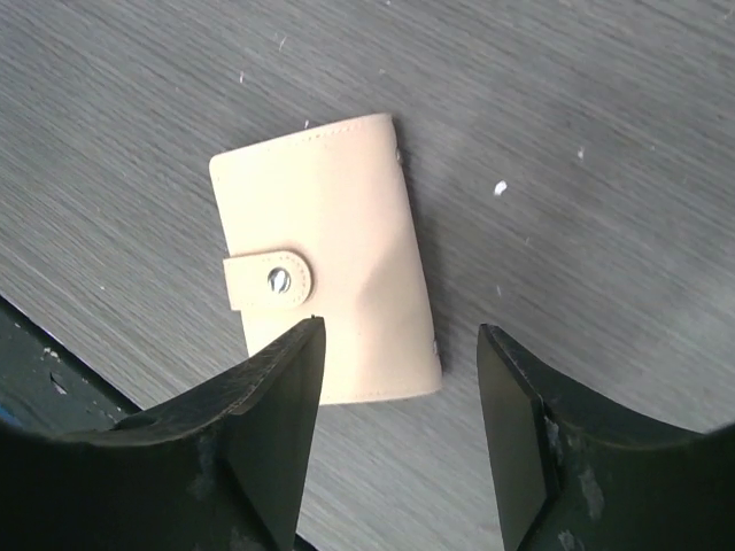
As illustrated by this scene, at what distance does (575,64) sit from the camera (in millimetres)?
158

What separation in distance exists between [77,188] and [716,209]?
27.3 cm

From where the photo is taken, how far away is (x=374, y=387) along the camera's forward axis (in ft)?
0.624

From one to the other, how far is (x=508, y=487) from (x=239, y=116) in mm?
175

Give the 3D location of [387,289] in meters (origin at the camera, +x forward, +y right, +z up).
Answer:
(0.185, 0.008, -0.005)

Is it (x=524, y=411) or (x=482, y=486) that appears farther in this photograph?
(x=482, y=486)

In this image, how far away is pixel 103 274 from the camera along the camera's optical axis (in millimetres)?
256

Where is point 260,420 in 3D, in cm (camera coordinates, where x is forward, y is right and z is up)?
(8.8, -1.9, -2.5)

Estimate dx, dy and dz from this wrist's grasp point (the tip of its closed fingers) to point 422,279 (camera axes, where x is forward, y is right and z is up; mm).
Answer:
(36, 12, 16)

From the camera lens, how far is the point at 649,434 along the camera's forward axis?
64 millimetres

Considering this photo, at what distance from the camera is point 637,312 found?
165mm

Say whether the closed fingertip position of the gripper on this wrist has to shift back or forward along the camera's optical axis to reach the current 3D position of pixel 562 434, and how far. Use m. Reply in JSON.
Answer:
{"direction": "back", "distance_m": 0.083}

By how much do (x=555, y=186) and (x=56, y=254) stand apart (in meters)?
0.245

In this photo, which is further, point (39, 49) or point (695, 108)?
point (39, 49)

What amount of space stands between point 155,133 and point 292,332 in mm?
143

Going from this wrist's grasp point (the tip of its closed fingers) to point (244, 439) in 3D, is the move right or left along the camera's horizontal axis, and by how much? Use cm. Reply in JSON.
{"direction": "left", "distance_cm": 2.8}

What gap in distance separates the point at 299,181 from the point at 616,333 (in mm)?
127

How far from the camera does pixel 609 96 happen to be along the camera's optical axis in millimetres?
156

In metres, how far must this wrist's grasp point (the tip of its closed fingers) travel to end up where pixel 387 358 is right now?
0.040

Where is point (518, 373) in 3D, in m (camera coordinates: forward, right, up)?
(0.098, 0.030, -0.020)

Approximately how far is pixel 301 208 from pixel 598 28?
0.387 feet

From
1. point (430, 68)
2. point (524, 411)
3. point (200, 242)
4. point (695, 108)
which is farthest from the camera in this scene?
point (200, 242)

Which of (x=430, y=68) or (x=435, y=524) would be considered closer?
(x=430, y=68)

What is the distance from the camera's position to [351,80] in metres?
0.188

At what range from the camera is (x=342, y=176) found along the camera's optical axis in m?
0.179

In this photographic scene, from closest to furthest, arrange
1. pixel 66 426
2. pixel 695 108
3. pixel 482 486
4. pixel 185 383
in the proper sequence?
pixel 695 108 → pixel 482 486 → pixel 185 383 → pixel 66 426

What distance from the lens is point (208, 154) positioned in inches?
8.61
